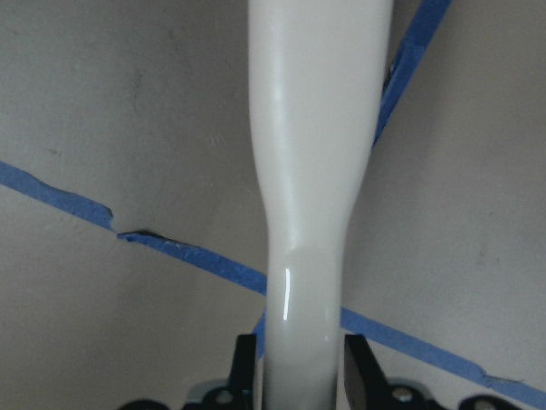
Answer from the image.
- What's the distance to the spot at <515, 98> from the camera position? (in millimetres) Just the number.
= 164
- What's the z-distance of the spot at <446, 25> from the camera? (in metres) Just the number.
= 0.157
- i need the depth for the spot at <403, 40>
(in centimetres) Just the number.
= 15.8
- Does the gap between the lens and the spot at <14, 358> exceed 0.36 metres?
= No
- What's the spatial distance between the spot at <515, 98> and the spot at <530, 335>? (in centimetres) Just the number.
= 11.2
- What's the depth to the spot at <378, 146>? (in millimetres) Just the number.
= 171
